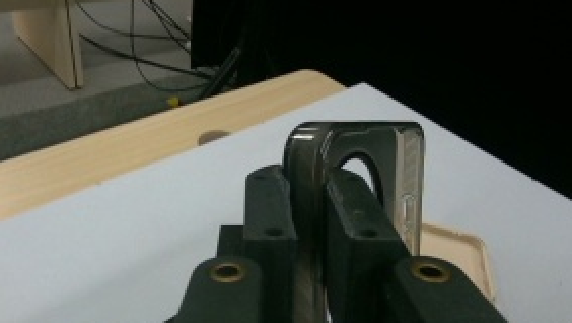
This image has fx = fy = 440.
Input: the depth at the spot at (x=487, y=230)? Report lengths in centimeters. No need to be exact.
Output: 43
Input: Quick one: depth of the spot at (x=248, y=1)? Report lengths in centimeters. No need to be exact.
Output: 142
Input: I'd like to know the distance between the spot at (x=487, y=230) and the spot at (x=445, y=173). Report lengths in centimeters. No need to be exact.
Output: 8
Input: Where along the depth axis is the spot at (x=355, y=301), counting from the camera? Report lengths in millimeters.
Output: 80
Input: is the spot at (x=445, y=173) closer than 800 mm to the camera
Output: yes
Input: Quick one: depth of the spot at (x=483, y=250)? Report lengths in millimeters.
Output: 395
